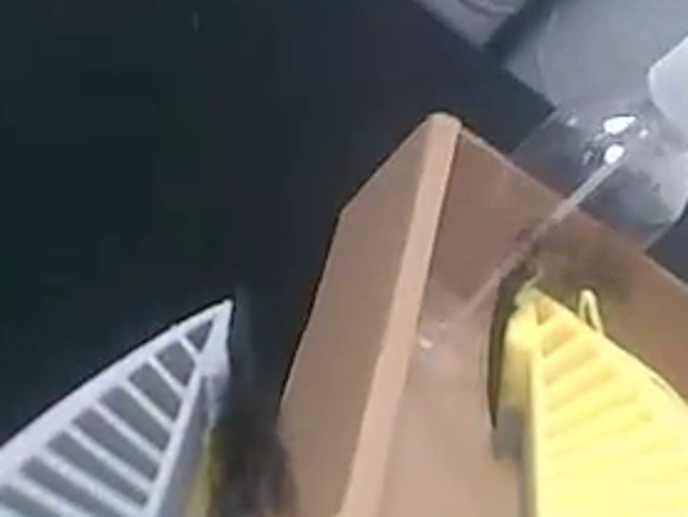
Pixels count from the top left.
**Question:** What's the depth to the spot at x=316, y=212? Tell me briefly.
**Answer:** Approximately 33.9cm.

**Question:** Looking at this photo, what's the depth of the spot at x=438, y=175? Tell me briefly.
**Answer:** Approximately 29.6cm.

**Question:** Please report the distance between the lens and the spot at x=3, y=105. Tell me briefly.
**Answer:** Close to 28.9cm.

**Question:** How long would a straight line from the spot at x=117, y=90 to the spot at x=3, y=105 be? Tell me briefly.
**Answer:** Close to 3.7cm.

**Question:** The spot at x=435, y=155 from the spot at x=83, y=172, distance? Answer in a sentence.
**Answer:** I get 9.3cm.

**Question:** Between the spot at x=574, y=508 and the spot at x=117, y=90, which is nearer the lens? Tell me briefly.
**Answer:** Closer: the spot at x=574, y=508

